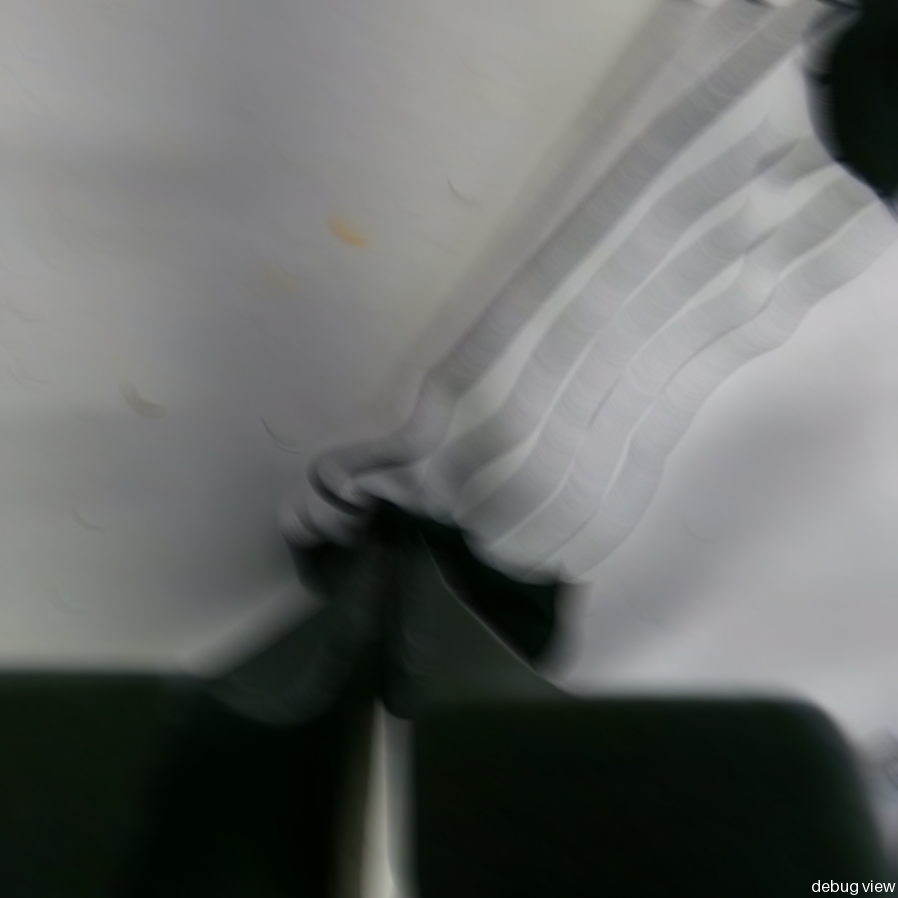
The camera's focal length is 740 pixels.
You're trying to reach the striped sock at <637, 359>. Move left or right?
right
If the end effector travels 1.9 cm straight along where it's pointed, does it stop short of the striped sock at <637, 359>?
Yes
